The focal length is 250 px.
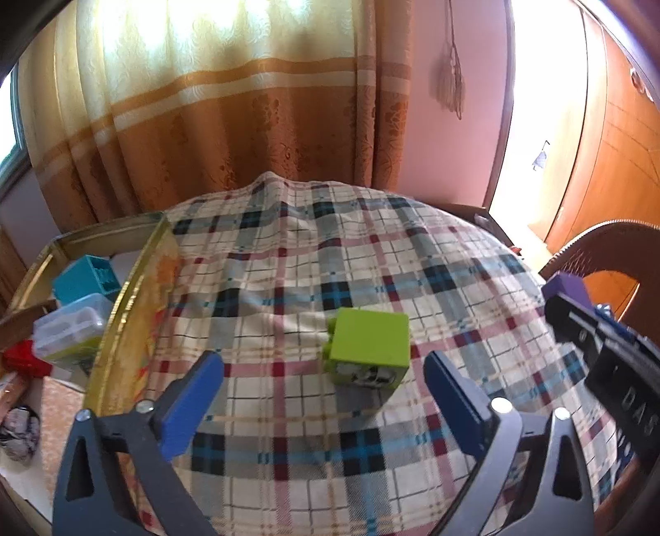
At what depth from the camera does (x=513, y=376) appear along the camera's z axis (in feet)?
0.391

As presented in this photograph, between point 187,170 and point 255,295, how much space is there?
17.93 inches

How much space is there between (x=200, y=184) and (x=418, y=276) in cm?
50.3

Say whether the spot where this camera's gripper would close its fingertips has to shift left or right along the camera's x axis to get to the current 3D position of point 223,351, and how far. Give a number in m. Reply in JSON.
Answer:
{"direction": "left", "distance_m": 0.064}

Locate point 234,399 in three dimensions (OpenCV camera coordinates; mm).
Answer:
(-51, 68, 128)

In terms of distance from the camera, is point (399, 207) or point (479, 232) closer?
point (479, 232)

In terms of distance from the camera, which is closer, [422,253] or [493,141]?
[422,253]

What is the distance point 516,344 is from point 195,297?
0.794ft

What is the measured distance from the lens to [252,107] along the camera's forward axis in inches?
15.83

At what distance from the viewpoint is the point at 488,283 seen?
17.0 cm

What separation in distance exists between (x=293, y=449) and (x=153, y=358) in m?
0.115

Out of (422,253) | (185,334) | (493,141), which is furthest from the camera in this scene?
(493,141)

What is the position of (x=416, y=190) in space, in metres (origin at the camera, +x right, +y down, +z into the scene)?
(0.312, -0.305, 0.757)

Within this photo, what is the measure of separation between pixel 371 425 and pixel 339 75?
55.5cm

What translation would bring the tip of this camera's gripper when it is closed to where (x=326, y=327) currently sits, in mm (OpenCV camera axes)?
(2, -5, 31)

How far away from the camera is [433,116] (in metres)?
0.568

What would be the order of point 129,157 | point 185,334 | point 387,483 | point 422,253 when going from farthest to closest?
point 129,157 → point 422,253 → point 185,334 → point 387,483

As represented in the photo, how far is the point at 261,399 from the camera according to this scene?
12.9 cm

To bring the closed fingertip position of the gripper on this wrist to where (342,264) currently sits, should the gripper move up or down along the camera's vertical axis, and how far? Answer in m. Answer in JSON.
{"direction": "up", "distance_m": 0.048}

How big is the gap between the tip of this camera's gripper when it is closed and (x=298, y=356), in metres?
0.025

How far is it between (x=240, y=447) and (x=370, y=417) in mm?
72

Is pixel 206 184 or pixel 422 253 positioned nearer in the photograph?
pixel 422 253

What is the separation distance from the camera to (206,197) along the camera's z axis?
0.289 metres

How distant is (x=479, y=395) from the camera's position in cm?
7.1

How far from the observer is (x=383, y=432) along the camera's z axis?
0.113 m

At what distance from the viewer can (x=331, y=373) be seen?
12.5 cm

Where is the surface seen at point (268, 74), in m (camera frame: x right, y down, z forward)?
(-0.101, -0.386, 0.343)
